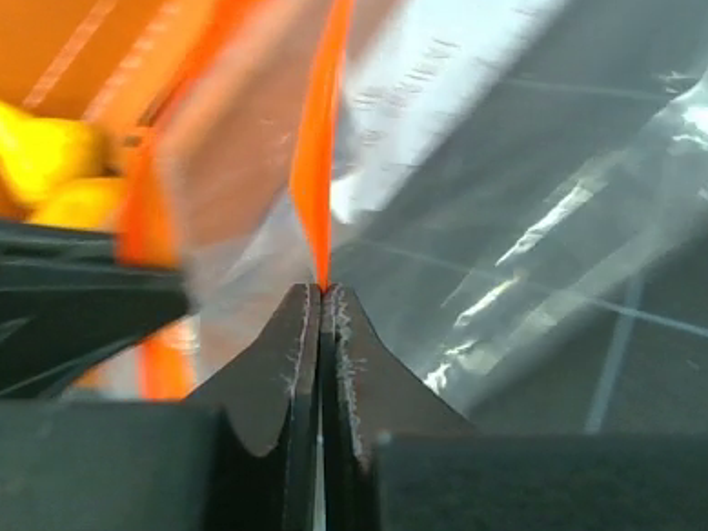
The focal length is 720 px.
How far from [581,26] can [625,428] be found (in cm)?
20.8

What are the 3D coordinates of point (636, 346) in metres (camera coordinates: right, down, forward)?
(0.125, 0.036, 0.322)

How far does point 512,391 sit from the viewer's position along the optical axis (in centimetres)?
34.2

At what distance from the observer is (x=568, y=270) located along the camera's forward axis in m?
0.345

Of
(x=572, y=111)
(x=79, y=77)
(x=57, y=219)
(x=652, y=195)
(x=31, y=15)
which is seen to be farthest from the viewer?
(x=79, y=77)

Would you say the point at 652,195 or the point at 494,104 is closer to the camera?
the point at 652,195

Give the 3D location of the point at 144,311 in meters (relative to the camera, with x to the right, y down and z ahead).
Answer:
(-0.050, 0.011, 0.170)

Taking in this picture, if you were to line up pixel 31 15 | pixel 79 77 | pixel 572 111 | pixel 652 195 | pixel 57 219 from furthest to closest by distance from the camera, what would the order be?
pixel 79 77 > pixel 31 15 > pixel 57 219 > pixel 572 111 > pixel 652 195

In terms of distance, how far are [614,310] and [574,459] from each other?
313 millimetres

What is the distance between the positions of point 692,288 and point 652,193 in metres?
0.048

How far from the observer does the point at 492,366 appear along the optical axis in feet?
1.146

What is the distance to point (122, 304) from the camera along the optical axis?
16.5 cm

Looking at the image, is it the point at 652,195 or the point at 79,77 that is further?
the point at 79,77

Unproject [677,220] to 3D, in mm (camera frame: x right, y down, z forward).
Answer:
(148, -21, 329)

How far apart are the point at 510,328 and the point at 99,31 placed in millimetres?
346

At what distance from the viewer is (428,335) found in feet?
1.209

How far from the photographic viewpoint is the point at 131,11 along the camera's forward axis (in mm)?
490

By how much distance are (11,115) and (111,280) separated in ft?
1.132

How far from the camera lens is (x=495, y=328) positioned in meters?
0.354

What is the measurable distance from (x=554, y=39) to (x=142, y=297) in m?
0.298

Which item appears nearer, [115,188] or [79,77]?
[115,188]

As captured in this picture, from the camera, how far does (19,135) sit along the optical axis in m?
0.444

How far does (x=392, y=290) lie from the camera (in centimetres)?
38.4
